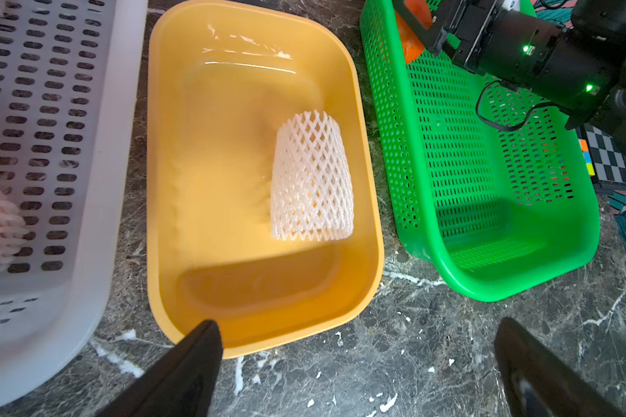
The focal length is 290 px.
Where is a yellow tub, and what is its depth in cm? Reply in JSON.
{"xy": [245, 65], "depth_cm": 29.2}
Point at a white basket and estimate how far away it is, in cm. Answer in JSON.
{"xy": [43, 73], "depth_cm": 21.9}
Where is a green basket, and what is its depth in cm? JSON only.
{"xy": [493, 197], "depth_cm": 41.2}
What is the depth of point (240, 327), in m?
0.210
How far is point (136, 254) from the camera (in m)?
0.221
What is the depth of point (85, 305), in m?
0.126
